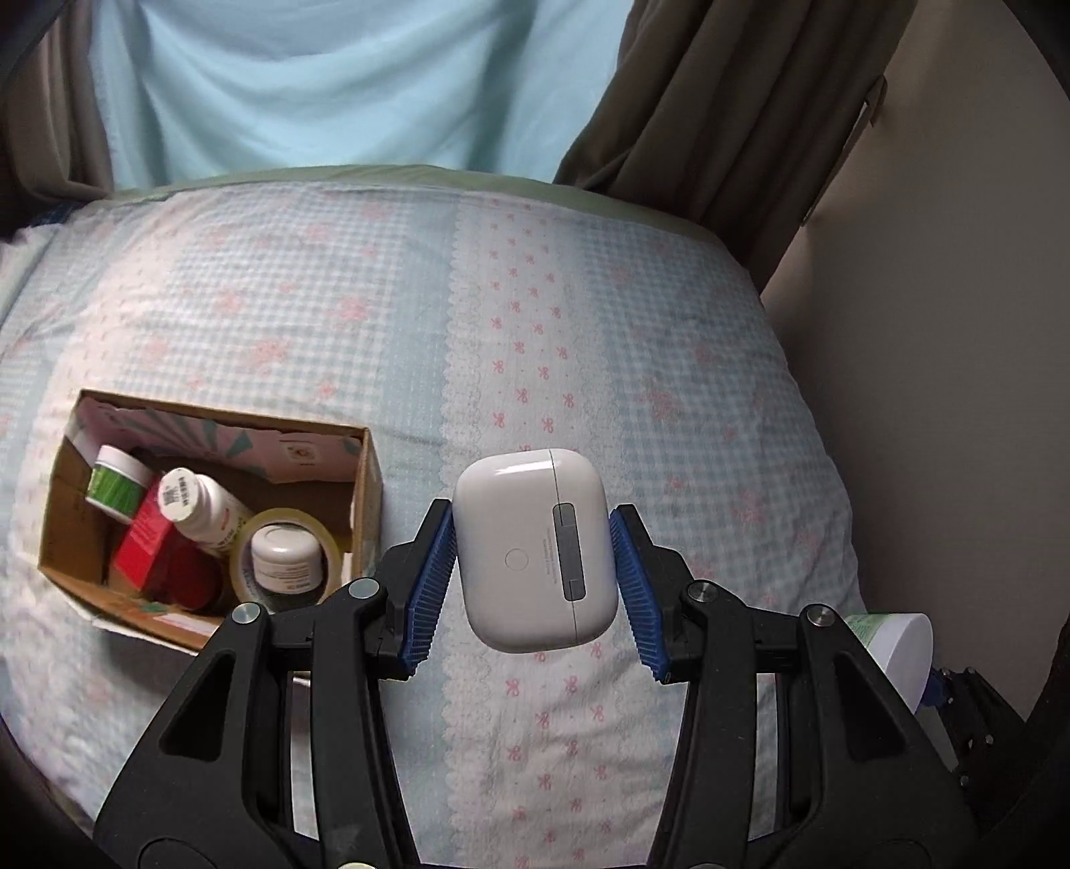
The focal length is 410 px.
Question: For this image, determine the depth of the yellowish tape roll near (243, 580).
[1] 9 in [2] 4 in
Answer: 1

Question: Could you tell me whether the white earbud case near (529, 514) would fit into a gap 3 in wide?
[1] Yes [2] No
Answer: 1

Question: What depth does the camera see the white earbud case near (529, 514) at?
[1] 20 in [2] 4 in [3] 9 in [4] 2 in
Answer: 2

